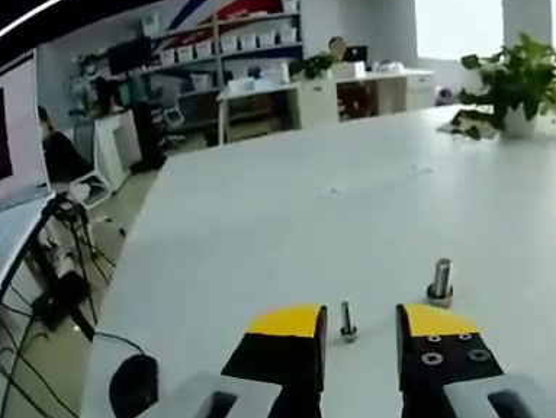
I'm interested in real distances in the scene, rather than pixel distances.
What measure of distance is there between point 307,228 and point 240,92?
8.697 feet

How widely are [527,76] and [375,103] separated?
3.035 m

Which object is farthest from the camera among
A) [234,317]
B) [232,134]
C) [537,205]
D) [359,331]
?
[232,134]

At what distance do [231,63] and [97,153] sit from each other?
107.12 inches

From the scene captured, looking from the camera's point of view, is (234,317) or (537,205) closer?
(234,317)

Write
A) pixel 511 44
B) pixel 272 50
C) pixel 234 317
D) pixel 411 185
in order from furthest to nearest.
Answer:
pixel 272 50 > pixel 511 44 > pixel 411 185 > pixel 234 317

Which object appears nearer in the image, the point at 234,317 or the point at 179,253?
the point at 234,317

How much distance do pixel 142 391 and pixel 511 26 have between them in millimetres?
3251

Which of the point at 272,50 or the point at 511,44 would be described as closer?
the point at 511,44

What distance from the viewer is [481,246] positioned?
0.401 m

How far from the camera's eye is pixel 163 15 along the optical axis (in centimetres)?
423.2

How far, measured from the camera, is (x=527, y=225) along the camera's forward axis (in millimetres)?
404

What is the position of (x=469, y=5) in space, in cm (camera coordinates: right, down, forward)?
(197.5, -222.4, 230.7)

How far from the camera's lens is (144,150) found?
3600 millimetres

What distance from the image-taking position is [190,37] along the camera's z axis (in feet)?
14.437

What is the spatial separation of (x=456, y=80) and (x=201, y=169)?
337.0 centimetres

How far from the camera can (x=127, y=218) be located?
2465mm

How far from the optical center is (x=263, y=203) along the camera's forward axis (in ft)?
2.239

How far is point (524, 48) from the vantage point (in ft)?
2.093

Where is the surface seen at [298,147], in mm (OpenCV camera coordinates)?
(65, -203, 1004)

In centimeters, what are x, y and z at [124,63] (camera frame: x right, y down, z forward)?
(-197.6, -161.7, 309.1)

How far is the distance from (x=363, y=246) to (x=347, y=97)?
3.632m

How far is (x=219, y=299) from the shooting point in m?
0.435
